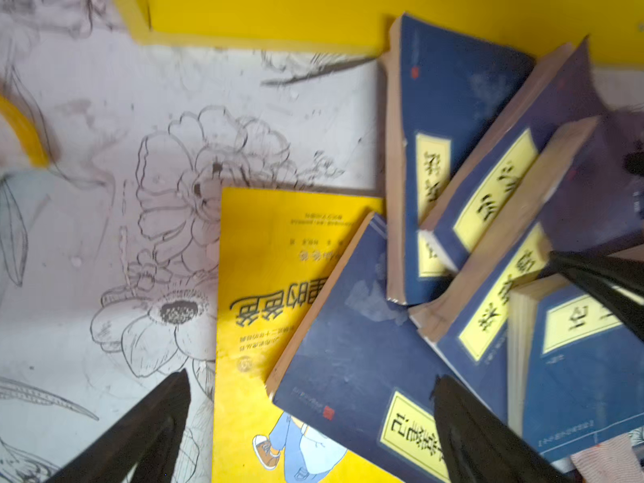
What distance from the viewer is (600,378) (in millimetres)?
200

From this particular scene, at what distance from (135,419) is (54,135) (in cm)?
17.0

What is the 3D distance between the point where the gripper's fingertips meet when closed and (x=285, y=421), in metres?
0.10

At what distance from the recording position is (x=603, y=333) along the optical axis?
19.7 cm

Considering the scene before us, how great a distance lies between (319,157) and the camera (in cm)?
19.4

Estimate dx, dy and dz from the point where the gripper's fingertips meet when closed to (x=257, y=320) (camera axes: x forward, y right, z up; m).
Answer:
(0.070, -0.037, 0.003)

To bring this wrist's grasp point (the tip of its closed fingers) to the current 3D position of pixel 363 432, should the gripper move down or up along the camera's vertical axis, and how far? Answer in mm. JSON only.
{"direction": "down", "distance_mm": 58}

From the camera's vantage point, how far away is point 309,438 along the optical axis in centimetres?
17.7

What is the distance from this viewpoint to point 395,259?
0.584 feet

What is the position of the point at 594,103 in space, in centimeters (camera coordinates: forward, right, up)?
(20.7, 20.2, 9.6)

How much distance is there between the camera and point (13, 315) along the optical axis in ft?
0.48

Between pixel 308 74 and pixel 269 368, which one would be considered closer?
pixel 269 368

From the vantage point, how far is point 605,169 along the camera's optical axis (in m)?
0.19

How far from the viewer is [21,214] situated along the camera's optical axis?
0.15 metres

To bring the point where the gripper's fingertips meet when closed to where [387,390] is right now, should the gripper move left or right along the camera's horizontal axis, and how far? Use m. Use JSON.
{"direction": "right", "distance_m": 0.045}

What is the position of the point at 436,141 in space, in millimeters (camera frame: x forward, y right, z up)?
(185, 77, 64)

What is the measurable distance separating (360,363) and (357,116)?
162 millimetres

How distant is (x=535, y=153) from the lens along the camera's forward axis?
19.5 cm

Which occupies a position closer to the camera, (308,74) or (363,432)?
(363,432)

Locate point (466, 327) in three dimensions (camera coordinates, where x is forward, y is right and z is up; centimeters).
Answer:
(16.9, 8.7, -4.8)

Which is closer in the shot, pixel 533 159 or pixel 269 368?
pixel 269 368

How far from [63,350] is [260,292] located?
11.6 centimetres

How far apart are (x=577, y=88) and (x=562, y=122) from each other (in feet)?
0.08

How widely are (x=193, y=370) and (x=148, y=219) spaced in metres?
0.09

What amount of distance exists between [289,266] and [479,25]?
23.7 cm
